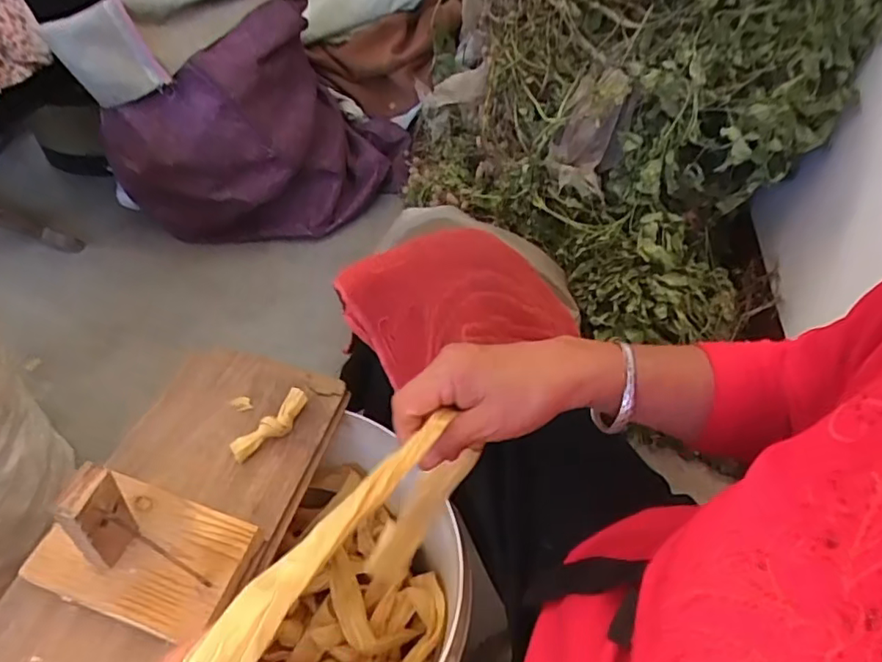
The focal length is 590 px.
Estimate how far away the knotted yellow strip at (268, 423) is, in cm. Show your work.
Endpoints: (235, 460), (307, 394)
Physical size ≈ 8.4 cm
Size in the image = sqrt((307 - 235)^2 + (460 - 394)^2) = 98 px
Distance from the camera = focal length * physical size / size in the image = 590 * 8.4 / 98 = 50.6 cm
